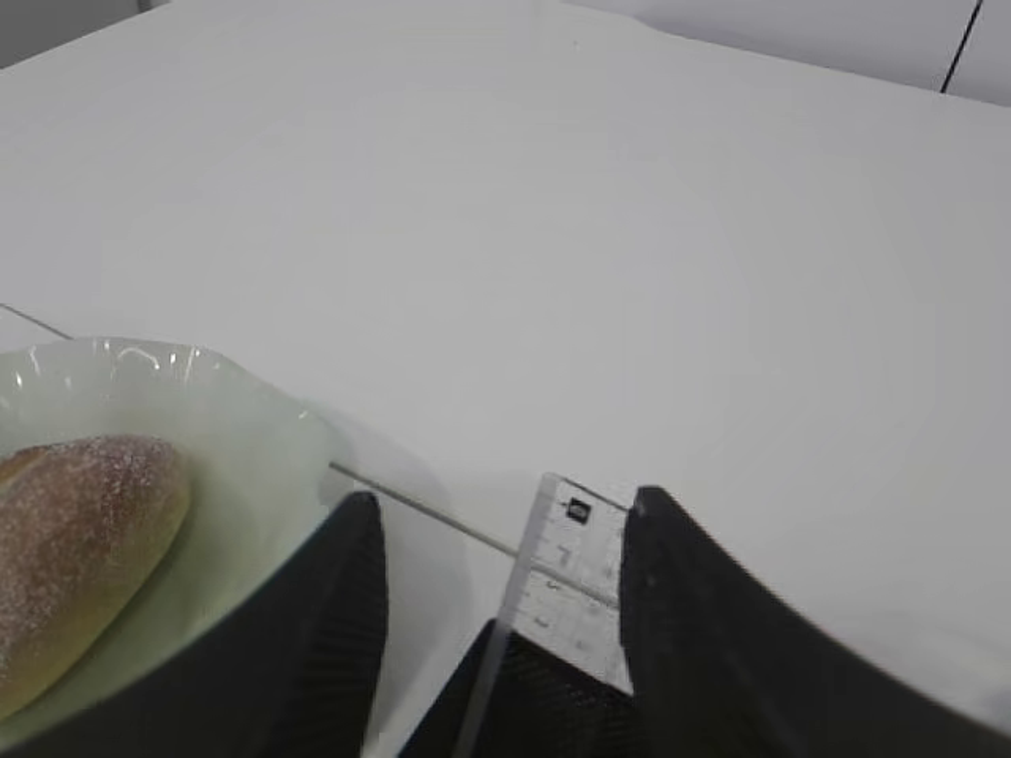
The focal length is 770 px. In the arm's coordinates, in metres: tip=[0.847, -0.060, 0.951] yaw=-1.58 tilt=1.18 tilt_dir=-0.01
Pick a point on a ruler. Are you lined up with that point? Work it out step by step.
Ruler: pixel (569, 575)
Where the gripper would land if lowered vertically: (491, 742)
Error right in the image ~ 0.016 m
Error up in the image ~ 0.016 m
Image right, in the arm's axes = (cos(yaw), sin(yaw)) = (cos(-1.58), sin(-1.58)) = (-0.009, -1.000)
Image up, in the arm's axes = (-sin(yaw), cos(yaw)) = (1.000, -0.009)
Move = error right * image right + error up * image up = 0.016 * (-0.009, -1.000) + 0.016 * (1.000, -0.009) = (0.016, -0.016) m
New position = tip + move = (0.847, -0.060) + (0.016, -0.016) = (0.863, -0.076) m
Distance to move = sqrt(0.016**2 + (-0.016)**2) = 0.023 m
Lined up (within 0.02 m)? 0.023 >= 0.02, so no
